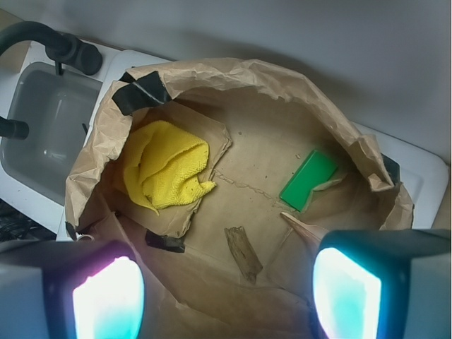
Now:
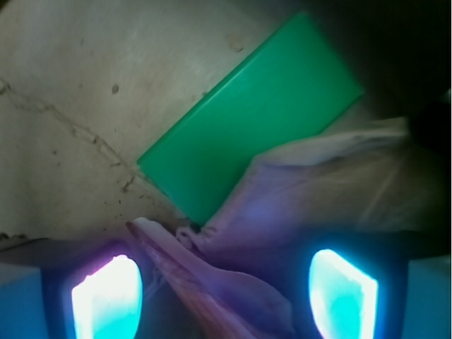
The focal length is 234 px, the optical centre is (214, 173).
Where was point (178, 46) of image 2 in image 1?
[284, 158]
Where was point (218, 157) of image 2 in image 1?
[304, 187]
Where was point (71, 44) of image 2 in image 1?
[254, 163]
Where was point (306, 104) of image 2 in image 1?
[325, 169]
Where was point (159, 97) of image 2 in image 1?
[281, 173]
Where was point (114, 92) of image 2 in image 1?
[268, 174]
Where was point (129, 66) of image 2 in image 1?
[271, 166]
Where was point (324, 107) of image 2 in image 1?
[330, 169]
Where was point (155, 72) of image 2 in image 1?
[279, 166]
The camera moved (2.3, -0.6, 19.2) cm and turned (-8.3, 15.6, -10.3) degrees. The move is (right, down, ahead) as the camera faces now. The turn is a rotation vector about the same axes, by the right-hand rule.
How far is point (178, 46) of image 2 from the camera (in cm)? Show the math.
In image 1: (284, 158)
Lens distortion: small
Corrected for the turn = (284, 158) rotated by (8.3, -15.6, 10.3) degrees = (224, 132)
Parallax in y = 132 - 46 = 86 px
Pixels from centre = 132 - 173 = -41 px
Depth = (focal length · move down - pixels from centre · move ahead) / parallax = (234 · (-0.6) - (-41) · 19.2) / 86 = (-140.4 - (-787.2)) / 86 = 646.8 / 86 = 7.5 cm
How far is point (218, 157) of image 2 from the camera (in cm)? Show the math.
In image 1: (304, 187)
Lens distortion: small
Corrected for the turn = (304, 187) rotated by (8.3, -15.6, 10.3) degrees = (236, 163)
Parallax in x = 236 - 218 = 18 px
Pixels from centre = 236 - 214 = 22 px
Depth = (focal length · move right - pixels from centre · move ahead) / parallax = (234 · 2.3 - 22 · 19.2) / 18 = (538.2 - 422.4) / 18 = 115.8 / 18 = 6.4 cm
